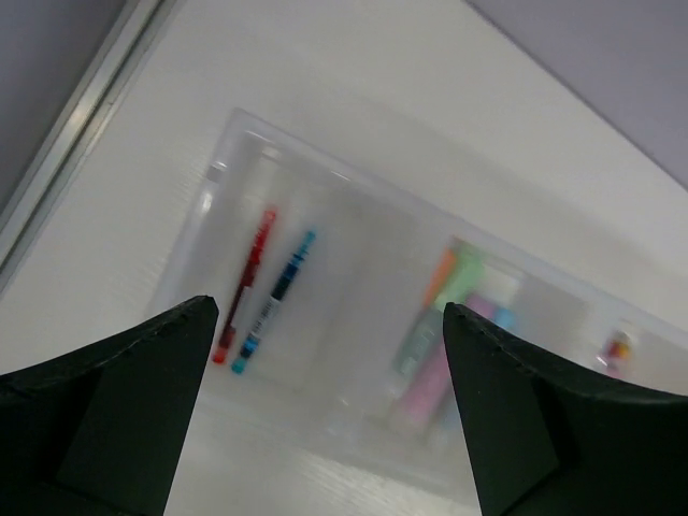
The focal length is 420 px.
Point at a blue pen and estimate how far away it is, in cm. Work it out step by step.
Pixel: (290, 271)
Endpoints: (235, 372), (312, 231)
Span in the image = √((312 - 235)² + (372 - 231)²) = 161 px
Physical span ≈ 11.5 cm
Depth = focal length · physical span / span in the image = 420 · 11.5 / 161 = 30.0 cm
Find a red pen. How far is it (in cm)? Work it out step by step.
Pixel: (252, 266)
Endpoints: (218, 363), (272, 206)
Span in the image = √((272 - 218)² + (363 - 206)²) = 166 px
Physical span ≈ 11.7 cm
Depth = focal length · physical span / span in the image = 420 · 11.7 / 166 = 29.6 cm
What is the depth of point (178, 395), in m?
0.121
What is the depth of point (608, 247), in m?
0.333
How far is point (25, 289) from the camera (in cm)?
27.7
